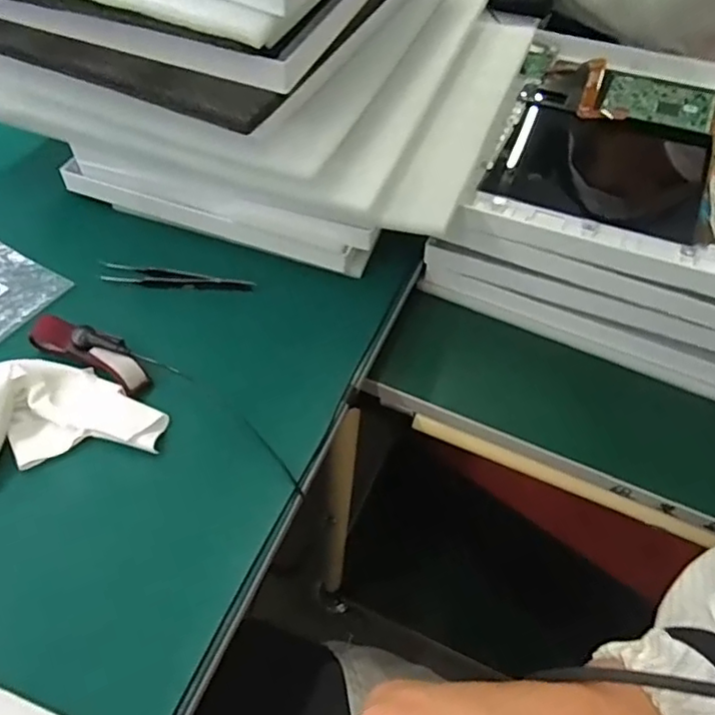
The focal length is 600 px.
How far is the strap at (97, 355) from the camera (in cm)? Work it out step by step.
Edge pixels: (34, 321), (151, 381)
Real size across the line of sight ≈ 8.8 cm
Size in the image = √((151 − 34)² + (381 − 321)²) = 131 px
Depth = focal length × real size ÷ size in the image = 600 × 8.8 ÷ 131 = 40.3 cm
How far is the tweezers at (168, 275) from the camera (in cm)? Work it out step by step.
Edge pixels: (104, 269), (256, 285)
Real size across the line of sight ≈ 11.6 cm
Size in the image = √((256 − 104)² + (285 − 269)²) = 153 px
Depth = focal length × real size ÷ size in the image = 600 × 11.6 ÷ 153 = 45.5 cm
